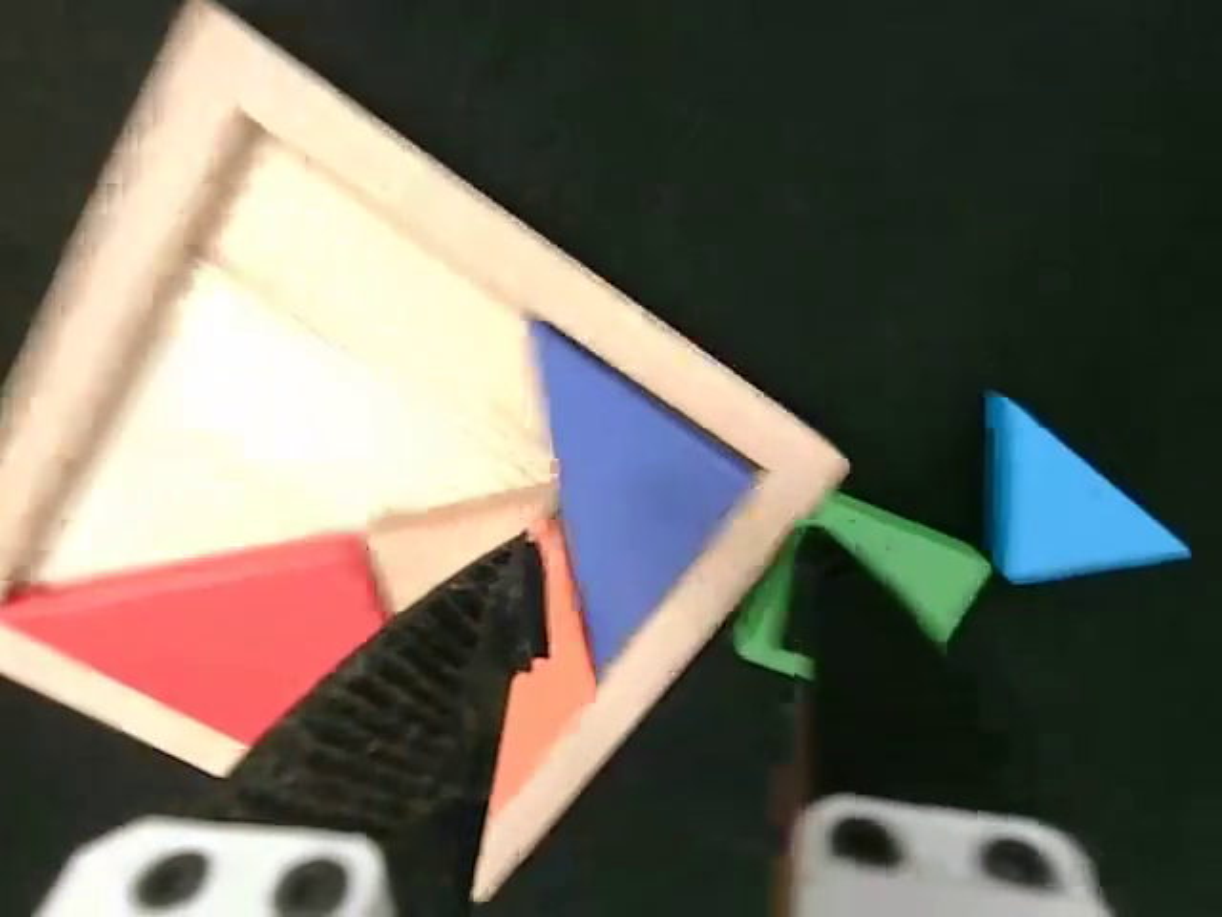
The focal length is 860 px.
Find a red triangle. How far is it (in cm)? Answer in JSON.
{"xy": [212, 633], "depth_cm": 16.1}
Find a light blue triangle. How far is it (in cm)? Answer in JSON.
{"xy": [1060, 505], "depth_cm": 15.9}
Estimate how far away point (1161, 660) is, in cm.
18.0
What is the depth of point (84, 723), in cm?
17.6
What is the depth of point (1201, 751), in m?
0.19
